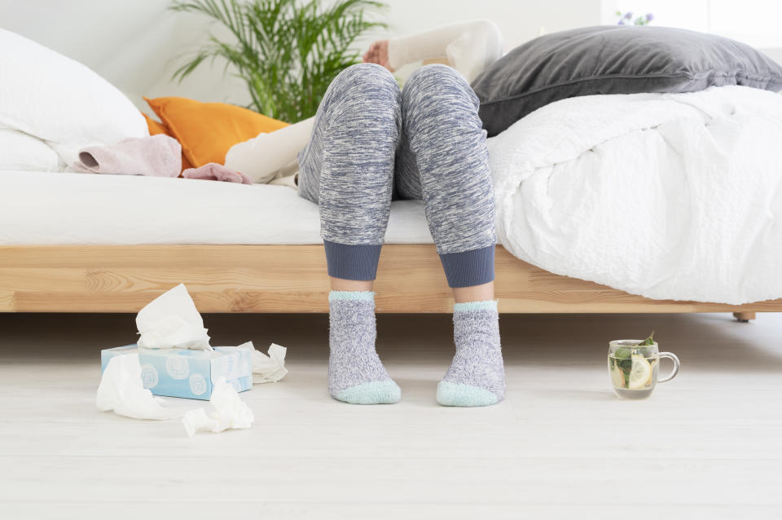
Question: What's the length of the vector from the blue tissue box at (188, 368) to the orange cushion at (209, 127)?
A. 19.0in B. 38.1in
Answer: B.

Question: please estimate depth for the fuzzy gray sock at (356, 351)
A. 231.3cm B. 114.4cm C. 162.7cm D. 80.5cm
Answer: C.

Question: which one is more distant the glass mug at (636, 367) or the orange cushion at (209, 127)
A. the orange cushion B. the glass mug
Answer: A.

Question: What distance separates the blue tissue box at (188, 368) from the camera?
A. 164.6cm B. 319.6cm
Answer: A.

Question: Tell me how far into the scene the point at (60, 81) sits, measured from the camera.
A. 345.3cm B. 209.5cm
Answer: B.

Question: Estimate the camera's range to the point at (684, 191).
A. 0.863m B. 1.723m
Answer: B.

